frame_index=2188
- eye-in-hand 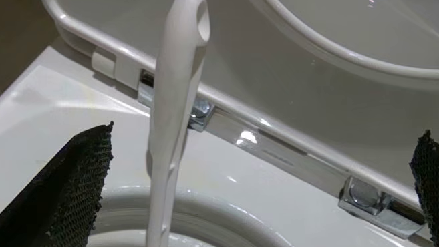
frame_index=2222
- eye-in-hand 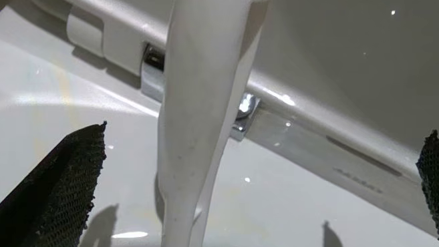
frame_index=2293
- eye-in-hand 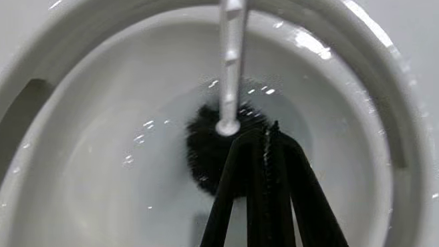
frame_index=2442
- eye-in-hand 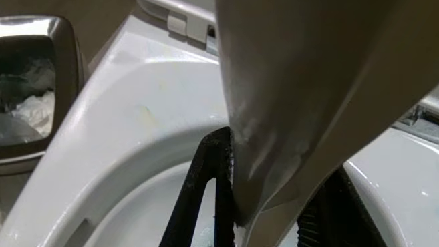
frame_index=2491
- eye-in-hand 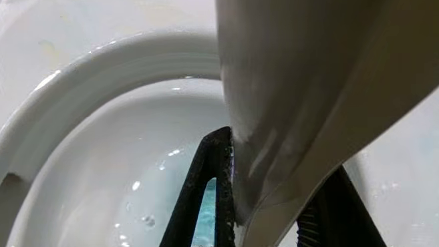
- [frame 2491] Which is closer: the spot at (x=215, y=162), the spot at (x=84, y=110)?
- Looks like the spot at (x=215, y=162).
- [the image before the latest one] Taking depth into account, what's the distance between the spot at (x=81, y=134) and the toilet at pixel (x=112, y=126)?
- I get 1.1 in.
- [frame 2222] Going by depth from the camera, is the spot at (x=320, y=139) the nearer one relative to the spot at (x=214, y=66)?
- no
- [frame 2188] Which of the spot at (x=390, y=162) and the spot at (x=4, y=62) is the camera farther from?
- The spot at (x=4, y=62) lies farther out.
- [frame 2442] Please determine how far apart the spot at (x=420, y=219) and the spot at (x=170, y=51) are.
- It's about 10.7 in.
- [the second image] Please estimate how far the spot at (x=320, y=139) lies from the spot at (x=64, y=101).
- I get 4.8 in.
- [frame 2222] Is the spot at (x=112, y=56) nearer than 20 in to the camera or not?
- yes
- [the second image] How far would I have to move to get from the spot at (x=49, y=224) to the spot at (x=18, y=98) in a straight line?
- Looks like 5.5 in.
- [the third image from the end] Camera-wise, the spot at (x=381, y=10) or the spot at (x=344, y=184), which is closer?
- The spot at (x=381, y=10) is the nearer one.
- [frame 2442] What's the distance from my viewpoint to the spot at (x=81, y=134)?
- Roughly 14.9 in.
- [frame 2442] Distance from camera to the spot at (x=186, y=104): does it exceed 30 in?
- no
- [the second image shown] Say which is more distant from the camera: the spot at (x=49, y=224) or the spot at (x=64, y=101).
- That's the spot at (x=64, y=101).
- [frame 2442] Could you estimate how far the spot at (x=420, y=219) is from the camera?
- Roughly 13.8 in from the viewpoint.
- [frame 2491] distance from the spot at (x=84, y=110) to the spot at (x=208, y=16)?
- About 5.5 in.
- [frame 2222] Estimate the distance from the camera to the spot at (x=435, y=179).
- Roughly 4.4 in from the viewpoint.
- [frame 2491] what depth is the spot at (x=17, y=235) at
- It's 14.0 in away.
